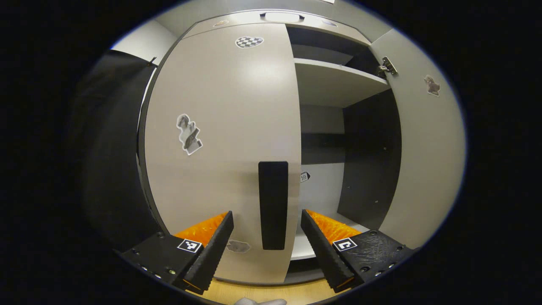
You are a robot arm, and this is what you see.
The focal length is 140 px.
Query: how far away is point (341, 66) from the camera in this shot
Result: Roughly 17.9 cm from the viewpoint.
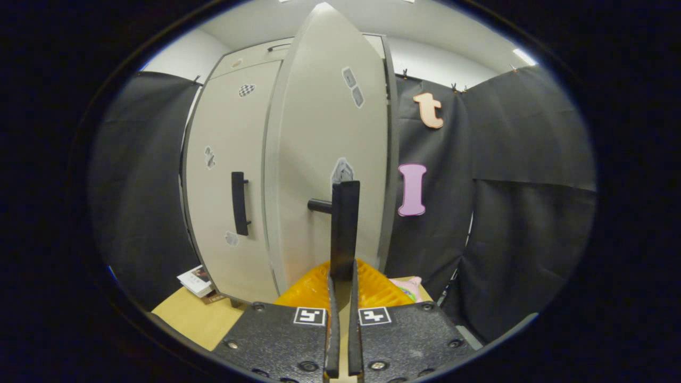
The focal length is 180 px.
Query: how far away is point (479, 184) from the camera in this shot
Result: Roughly 36.5 cm from the viewpoint.
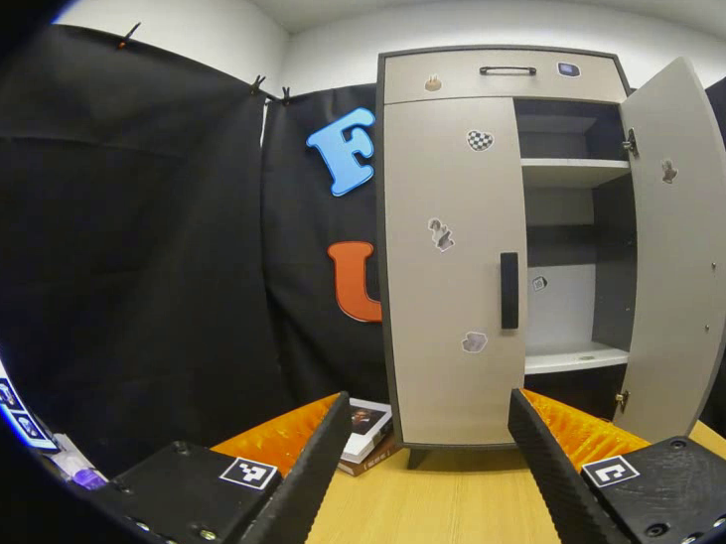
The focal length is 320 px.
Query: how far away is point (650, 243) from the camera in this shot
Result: Roughly 39.4 cm from the viewpoint.
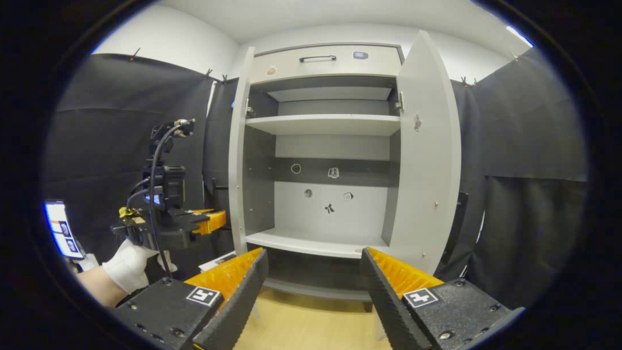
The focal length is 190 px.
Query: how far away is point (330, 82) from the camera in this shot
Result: Roughly 52.7 cm from the viewpoint.
